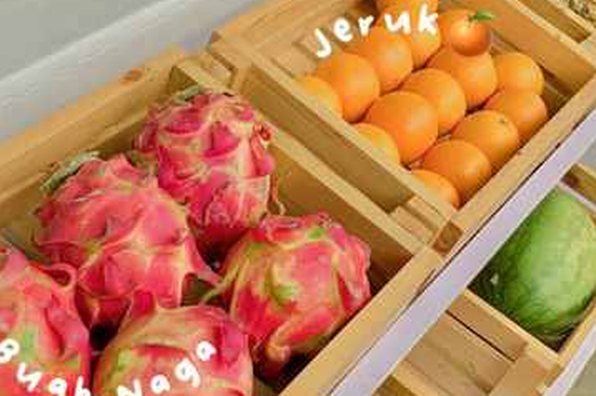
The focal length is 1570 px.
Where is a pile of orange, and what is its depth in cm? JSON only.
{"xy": [435, 90], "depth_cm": 145.3}
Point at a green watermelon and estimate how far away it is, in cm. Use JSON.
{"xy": [546, 268], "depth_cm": 166.1}
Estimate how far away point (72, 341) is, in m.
1.08
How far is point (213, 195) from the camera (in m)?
1.19
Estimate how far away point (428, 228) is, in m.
1.24
